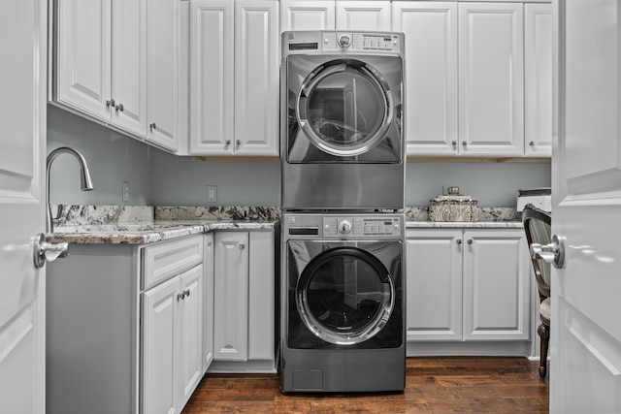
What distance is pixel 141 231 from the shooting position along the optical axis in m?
1.55

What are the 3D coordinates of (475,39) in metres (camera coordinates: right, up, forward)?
(1.07, 1.09, 2.74)

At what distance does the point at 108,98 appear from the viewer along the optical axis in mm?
1664

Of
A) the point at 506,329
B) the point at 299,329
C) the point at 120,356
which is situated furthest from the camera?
the point at 506,329

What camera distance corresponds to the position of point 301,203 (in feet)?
7.34

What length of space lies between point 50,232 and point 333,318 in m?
1.38

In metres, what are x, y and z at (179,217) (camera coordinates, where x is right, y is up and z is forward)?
(-0.92, -0.08, 3.00)

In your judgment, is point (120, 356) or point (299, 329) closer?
point (120, 356)

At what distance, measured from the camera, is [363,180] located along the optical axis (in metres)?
2.23

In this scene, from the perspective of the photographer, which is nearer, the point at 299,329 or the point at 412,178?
the point at 299,329

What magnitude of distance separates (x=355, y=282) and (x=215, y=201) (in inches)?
51.7

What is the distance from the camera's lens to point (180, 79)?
8.69 feet

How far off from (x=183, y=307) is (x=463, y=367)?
171 centimetres

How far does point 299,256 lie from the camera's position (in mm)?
2195

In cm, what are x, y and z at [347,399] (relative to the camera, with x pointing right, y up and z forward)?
(19, -99, 217)

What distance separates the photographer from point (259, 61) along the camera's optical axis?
268cm

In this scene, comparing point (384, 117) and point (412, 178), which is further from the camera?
point (412, 178)

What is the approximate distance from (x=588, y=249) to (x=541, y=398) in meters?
1.89

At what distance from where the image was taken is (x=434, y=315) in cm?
265

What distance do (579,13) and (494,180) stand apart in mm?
2588

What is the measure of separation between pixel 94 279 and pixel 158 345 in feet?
1.16

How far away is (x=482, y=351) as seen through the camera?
2.72m

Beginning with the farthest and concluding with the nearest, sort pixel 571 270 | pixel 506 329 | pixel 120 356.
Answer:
pixel 506 329 > pixel 120 356 > pixel 571 270
